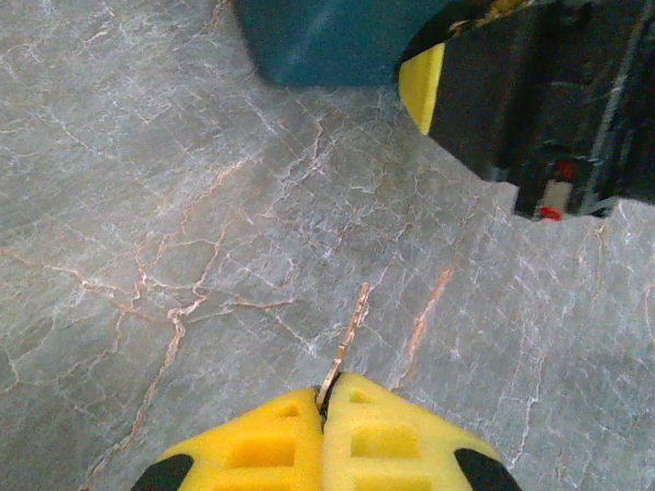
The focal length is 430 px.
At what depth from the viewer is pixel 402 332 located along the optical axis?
0.195 m

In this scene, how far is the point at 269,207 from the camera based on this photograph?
6.83 inches

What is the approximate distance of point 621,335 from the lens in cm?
28.9

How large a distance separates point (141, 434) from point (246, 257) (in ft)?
0.224

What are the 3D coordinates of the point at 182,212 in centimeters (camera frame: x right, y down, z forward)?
(-5.2, -1.2, 15.5)

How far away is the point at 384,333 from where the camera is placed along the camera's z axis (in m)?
0.189

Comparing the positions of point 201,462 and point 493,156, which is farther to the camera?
point 493,156

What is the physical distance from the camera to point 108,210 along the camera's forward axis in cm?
14.2

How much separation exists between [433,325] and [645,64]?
0.128 m

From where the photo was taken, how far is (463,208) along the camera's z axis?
0.772 feet

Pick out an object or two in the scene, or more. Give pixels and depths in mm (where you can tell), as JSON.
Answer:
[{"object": "grey marbled table", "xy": [114, 198], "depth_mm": 144}, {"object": "blue tin box", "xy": [324, 22], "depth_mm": 151}, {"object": "key", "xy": [347, 333]}]

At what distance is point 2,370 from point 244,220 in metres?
0.088

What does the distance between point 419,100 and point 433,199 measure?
5.8 cm

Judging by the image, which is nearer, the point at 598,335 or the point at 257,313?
the point at 257,313

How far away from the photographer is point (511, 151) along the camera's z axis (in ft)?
0.515

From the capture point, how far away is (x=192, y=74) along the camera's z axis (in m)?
0.169

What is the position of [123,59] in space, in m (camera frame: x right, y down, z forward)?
(-0.075, -0.068, 0.156)

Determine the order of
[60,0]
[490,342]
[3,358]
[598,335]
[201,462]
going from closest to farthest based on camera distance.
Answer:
[201,462]
[3,358]
[60,0]
[490,342]
[598,335]
